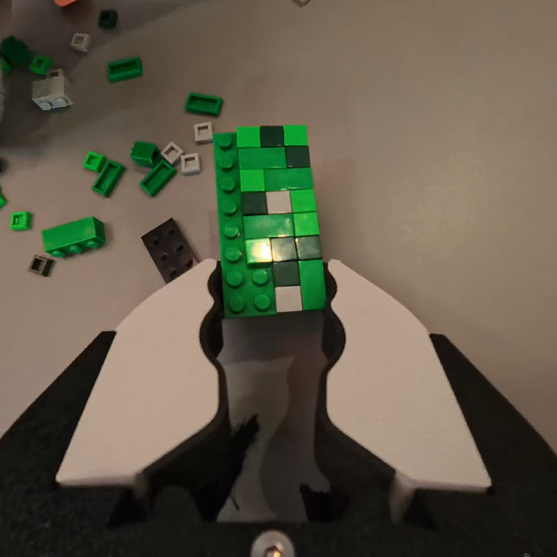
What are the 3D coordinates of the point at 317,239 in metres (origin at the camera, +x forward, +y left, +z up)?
(0.123, -0.012, 0.012)

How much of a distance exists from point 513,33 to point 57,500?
221 mm

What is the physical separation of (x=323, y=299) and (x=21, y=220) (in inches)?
5.73

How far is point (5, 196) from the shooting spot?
0.18 m

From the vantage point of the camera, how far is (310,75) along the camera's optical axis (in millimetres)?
173

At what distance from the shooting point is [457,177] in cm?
15.5

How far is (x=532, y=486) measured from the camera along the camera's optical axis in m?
0.06

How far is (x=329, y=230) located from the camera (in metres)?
0.16

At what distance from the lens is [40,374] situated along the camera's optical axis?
0.510 feet

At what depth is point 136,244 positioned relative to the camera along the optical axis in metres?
0.16

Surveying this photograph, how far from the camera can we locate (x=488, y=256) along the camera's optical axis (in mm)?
147

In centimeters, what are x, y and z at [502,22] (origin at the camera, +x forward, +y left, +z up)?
(16.8, -9.5, 10.9)

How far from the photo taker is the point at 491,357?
139 mm

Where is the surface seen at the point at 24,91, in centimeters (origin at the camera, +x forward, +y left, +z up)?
(18.9, 12.6, 9.3)
